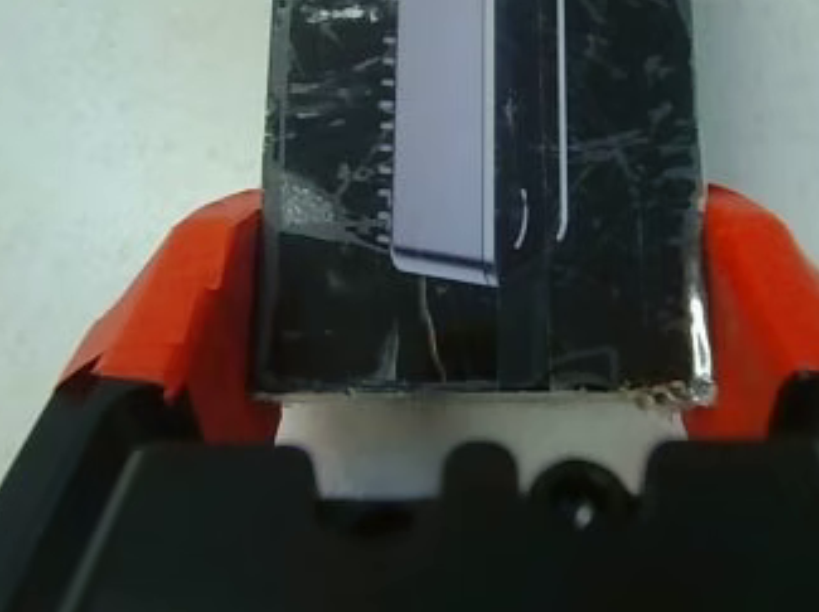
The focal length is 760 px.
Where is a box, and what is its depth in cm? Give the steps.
Location: (485, 147)
Edge pixels: (275, 22), (689, 22)
Size in the image = 689 - 275 = 414 px
Actual size: about 6.1 cm
Distance from the camera = focal length * actual size / size in the image = 760 * 6.1 / 414 = 11.2 cm
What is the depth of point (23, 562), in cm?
6.3
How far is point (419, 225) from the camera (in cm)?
10.5
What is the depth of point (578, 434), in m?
0.129
